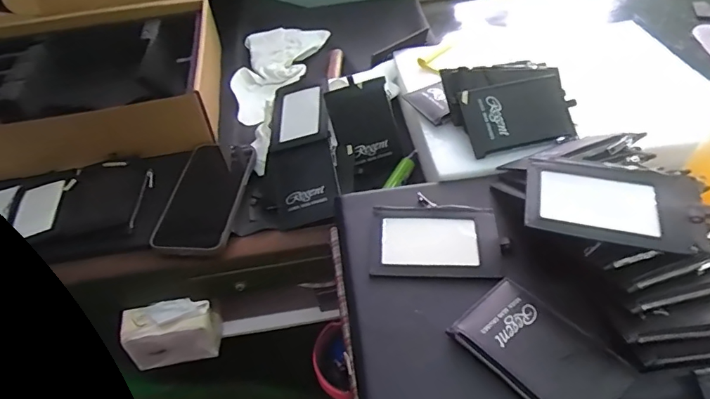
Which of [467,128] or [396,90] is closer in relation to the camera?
[467,128]

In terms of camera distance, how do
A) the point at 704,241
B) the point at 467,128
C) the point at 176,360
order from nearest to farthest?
the point at 704,241 → the point at 467,128 → the point at 176,360

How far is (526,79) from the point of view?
0.498m

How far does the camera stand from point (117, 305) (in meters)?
0.521

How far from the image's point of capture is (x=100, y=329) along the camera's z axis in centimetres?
53.1

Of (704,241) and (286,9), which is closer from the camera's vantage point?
(704,241)

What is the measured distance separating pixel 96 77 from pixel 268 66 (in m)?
0.241

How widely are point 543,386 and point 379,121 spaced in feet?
1.096

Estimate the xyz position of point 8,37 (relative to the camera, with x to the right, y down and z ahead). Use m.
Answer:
(-0.500, -0.234, 0.691)

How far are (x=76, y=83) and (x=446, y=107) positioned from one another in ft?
1.661

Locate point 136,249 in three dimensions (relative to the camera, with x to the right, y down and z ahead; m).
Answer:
(-0.233, 0.054, 0.511)

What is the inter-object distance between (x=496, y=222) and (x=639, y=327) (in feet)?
0.447

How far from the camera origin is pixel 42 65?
26.47 inches

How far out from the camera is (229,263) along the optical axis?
0.501 metres

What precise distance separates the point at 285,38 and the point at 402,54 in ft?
0.796

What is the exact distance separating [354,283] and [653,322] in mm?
218

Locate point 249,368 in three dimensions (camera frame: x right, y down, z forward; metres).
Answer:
(-0.138, 0.222, 0.627)

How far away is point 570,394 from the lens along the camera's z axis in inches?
12.38

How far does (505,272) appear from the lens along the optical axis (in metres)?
0.388

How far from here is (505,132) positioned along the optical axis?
0.482 meters

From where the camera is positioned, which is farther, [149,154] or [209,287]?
[149,154]

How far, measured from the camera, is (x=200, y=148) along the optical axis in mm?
592

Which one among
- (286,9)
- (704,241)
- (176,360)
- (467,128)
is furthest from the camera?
(286,9)
